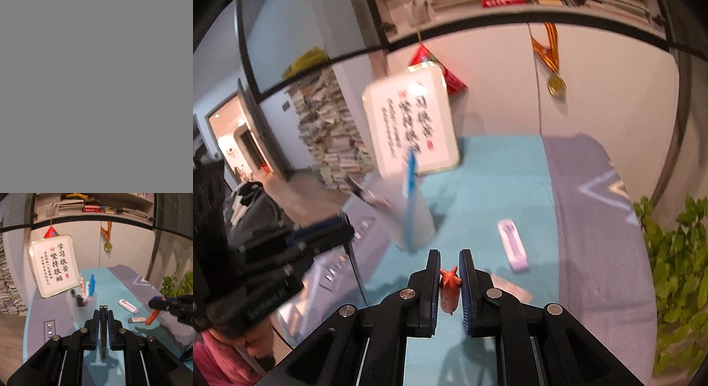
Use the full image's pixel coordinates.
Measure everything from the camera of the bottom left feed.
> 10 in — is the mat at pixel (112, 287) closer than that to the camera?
Nope.
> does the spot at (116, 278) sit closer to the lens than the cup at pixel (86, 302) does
Nope.
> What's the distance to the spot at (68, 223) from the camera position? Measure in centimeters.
47.5
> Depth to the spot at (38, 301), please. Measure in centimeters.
32.2
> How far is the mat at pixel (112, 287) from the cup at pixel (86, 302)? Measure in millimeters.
235
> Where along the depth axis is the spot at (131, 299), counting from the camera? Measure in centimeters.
33.6
